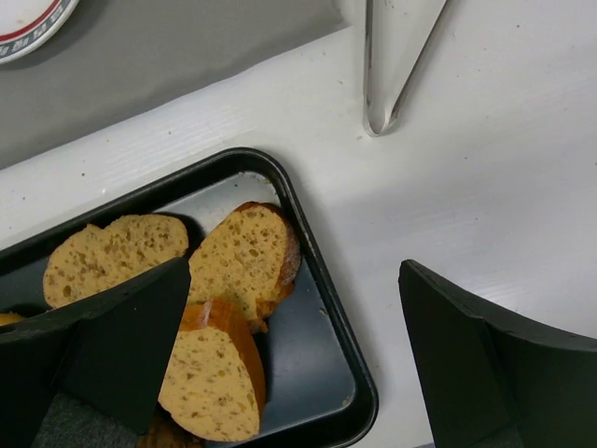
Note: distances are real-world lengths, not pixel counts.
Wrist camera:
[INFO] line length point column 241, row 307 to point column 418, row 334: 17 centimetres.
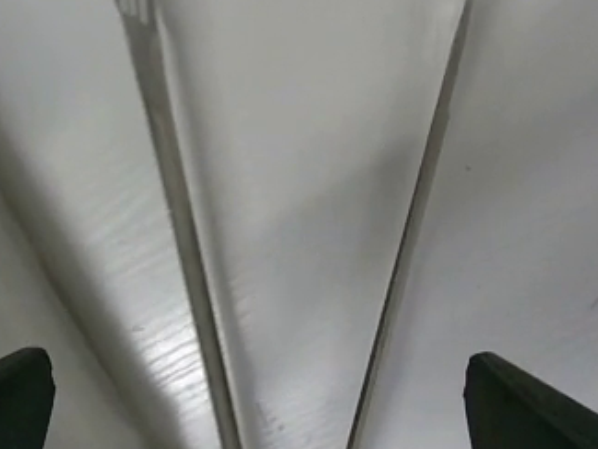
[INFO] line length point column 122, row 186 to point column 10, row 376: 14 centimetres.
